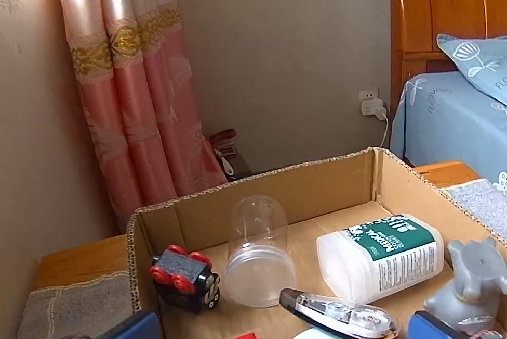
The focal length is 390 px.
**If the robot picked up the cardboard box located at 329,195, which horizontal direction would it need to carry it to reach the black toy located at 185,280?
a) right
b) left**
b)

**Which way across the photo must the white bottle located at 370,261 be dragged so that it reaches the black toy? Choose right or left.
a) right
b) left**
b)

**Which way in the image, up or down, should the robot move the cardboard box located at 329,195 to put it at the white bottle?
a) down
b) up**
a)

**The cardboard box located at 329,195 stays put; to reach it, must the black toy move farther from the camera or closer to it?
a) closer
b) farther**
b)

